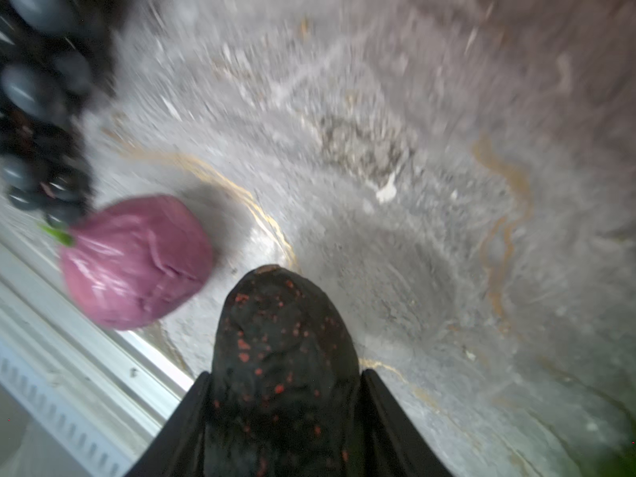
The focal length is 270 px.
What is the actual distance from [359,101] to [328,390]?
9.9 centimetres

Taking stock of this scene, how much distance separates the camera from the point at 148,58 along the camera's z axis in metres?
0.12

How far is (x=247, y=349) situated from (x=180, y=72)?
0.12 meters

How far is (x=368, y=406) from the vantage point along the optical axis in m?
0.08

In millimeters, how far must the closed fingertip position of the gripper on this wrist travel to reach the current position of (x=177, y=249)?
62

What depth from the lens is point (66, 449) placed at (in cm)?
18.9

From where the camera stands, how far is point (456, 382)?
128 millimetres

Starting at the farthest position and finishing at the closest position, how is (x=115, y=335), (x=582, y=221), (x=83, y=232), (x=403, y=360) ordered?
(x=115, y=335)
(x=403, y=360)
(x=582, y=221)
(x=83, y=232)

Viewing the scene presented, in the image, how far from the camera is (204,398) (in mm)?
67

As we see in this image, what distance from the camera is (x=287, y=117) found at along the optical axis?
117 millimetres

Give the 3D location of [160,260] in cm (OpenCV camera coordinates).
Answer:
(-5.9, 0.8, 9.4)

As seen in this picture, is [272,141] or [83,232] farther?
[272,141]

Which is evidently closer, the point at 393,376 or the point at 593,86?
the point at 593,86

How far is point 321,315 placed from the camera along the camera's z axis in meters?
0.08

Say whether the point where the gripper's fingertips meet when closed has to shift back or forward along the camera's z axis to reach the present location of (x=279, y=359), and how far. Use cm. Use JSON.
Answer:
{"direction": "back", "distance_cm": 2.6}

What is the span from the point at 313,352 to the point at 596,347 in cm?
11.5

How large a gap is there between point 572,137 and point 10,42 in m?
0.21

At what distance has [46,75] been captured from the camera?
9.4cm

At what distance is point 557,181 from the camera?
0.11 metres

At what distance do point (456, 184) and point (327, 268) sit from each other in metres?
0.06

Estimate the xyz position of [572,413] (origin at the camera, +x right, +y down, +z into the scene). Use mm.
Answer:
(100, 65, 123)

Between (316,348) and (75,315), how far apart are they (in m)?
0.19

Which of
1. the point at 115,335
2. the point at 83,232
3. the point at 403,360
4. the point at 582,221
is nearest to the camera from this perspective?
the point at 83,232

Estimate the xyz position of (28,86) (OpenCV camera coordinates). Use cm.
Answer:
(-11.4, -5.7, 9.0)

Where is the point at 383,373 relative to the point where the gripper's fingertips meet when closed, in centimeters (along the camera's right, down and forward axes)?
(4.4, 1.1, 3.9)

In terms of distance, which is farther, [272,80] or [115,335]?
[115,335]

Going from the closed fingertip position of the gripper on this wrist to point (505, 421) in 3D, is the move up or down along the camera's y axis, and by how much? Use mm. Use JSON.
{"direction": "down", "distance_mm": 25}
